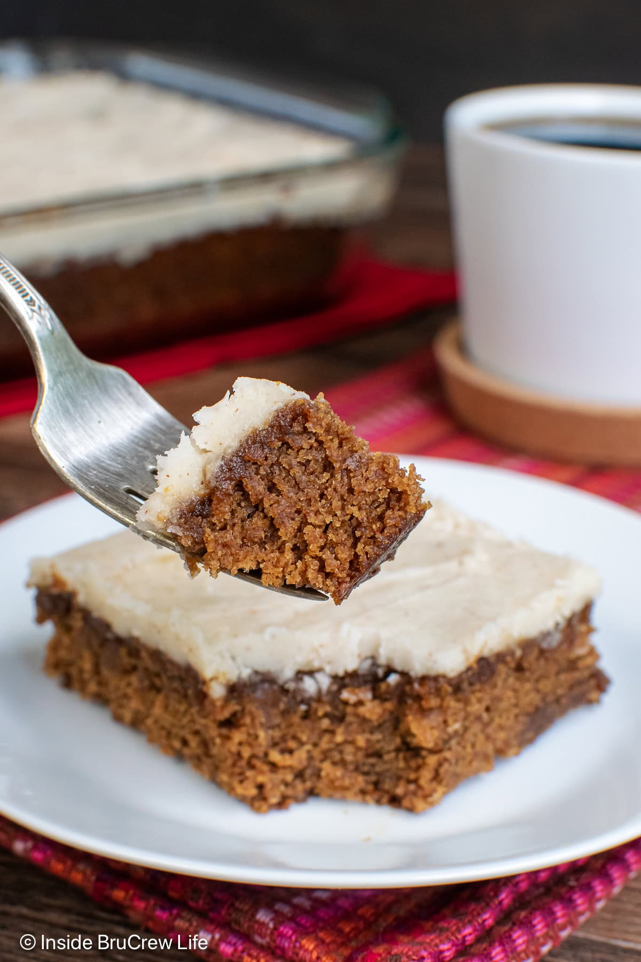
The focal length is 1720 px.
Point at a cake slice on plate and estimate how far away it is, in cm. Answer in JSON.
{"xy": [329, 667], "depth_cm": 27.7}
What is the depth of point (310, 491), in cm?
26.2
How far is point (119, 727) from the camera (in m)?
0.295
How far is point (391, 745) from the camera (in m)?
0.285
